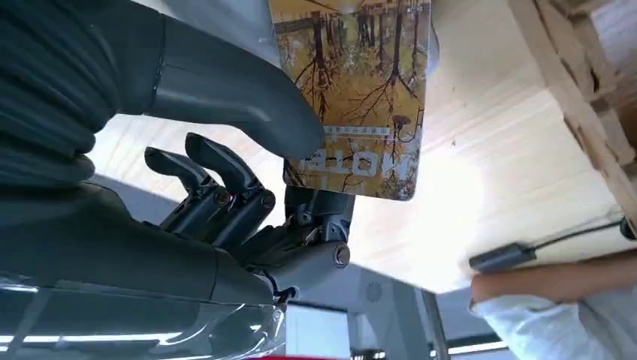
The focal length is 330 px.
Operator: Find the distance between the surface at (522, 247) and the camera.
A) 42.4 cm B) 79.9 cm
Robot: A
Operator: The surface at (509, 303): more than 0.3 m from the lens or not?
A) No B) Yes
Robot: B
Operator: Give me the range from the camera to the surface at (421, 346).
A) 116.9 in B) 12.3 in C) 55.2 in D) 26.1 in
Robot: C
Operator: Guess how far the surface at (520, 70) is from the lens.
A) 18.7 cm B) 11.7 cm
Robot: A
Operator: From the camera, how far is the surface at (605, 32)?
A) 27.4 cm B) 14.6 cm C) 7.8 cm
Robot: C
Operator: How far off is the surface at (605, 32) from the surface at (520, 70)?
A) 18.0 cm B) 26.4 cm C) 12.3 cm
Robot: C
